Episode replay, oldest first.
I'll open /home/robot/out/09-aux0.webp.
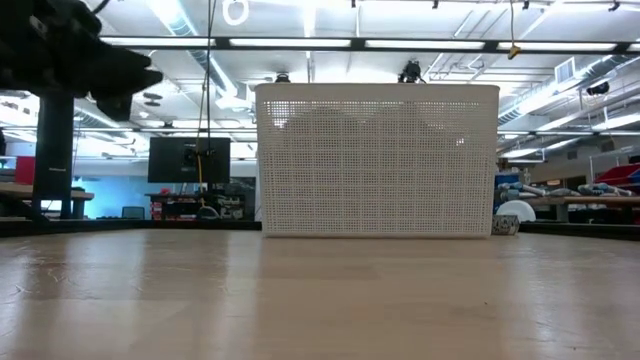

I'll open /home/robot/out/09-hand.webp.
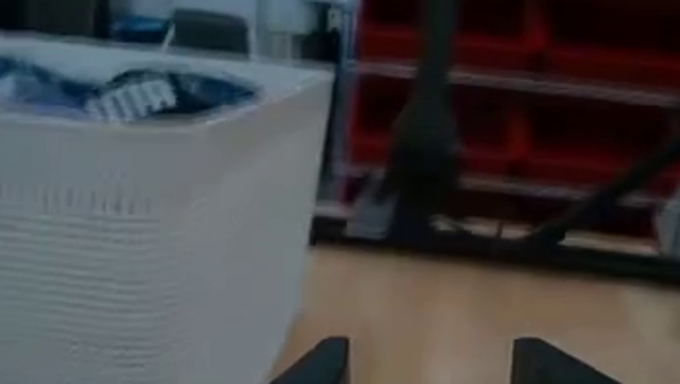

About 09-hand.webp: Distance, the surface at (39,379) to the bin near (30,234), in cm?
Just about 6.1 centimeters.
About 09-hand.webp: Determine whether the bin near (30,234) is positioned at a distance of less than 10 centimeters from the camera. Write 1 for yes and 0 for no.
0
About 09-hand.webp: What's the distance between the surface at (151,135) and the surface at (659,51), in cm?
approx 232.8 centimeters
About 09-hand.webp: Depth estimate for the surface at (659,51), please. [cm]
Somewhere near 216.6 centimeters.
